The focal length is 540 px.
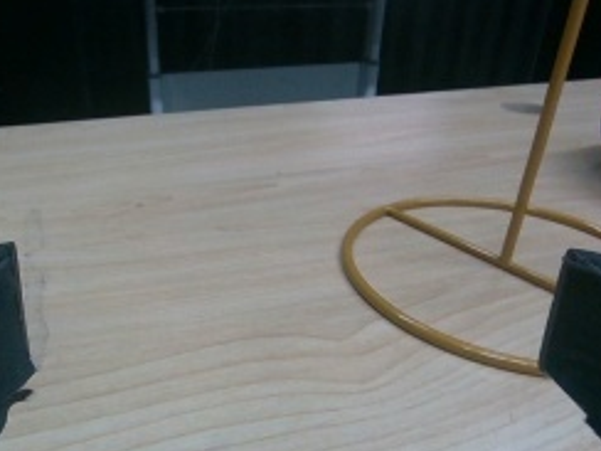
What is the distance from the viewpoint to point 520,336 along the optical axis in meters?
0.227

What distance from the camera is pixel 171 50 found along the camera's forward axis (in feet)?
5.859

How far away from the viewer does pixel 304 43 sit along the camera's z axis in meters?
2.011

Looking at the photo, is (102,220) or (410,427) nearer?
(410,427)

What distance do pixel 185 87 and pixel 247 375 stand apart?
1.639 meters

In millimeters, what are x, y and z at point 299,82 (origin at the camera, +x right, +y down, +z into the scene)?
(-11, -485, 1855)

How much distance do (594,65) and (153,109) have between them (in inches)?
48.41

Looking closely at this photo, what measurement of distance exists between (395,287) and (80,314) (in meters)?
0.142

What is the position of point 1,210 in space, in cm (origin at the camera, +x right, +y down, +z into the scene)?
(-18.0, -0.9, 30.2)

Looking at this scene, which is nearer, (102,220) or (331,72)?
(102,220)

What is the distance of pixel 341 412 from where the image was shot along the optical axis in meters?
0.180

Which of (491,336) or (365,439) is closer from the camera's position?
(365,439)

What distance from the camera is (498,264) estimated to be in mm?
278

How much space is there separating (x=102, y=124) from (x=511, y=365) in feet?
1.279

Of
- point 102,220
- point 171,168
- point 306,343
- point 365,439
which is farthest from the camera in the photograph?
point 171,168

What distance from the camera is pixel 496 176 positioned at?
1.296ft

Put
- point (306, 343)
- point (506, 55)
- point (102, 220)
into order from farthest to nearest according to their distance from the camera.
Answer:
point (506, 55) > point (102, 220) > point (306, 343)

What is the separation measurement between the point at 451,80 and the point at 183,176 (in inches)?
94.36

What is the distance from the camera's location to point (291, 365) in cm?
19.9

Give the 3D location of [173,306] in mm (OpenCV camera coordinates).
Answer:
(-56, 36, 228)

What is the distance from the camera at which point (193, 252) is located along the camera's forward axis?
0.271 metres

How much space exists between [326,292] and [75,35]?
57.17 inches

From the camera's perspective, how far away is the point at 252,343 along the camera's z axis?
20.9 cm
